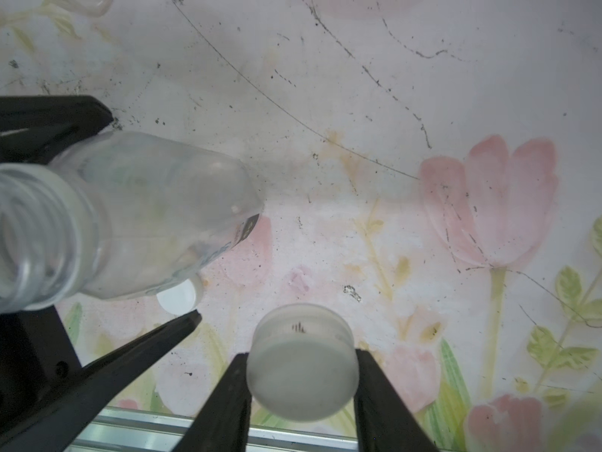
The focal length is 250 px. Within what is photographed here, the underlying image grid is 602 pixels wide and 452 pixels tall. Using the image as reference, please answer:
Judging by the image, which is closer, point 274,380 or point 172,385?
point 274,380

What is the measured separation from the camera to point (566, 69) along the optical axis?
18.5 cm

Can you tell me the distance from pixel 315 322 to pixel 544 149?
23.0cm

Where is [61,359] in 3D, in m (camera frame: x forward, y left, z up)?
(0.126, 0.119, -0.061)

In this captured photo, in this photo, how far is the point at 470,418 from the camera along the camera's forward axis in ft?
0.761

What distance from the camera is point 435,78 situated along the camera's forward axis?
0.195m

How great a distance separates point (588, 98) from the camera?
18.7cm

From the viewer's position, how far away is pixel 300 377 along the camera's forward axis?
0.084 m

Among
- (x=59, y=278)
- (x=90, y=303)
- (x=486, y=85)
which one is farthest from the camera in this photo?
(x=90, y=303)

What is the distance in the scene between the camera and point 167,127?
0.727 feet

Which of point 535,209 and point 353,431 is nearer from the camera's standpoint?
point 535,209

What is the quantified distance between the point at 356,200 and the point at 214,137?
0.133 metres

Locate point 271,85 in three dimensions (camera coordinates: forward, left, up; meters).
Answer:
(0.208, 0.025, 0.109)

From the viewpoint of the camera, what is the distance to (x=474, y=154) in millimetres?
200

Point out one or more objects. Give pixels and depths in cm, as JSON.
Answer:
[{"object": "white bottle cap", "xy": [301, 371], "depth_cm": 8.3}]

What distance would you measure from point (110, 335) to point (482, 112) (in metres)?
0.388

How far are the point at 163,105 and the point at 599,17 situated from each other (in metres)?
0.340

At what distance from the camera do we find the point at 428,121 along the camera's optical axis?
7.87 inches
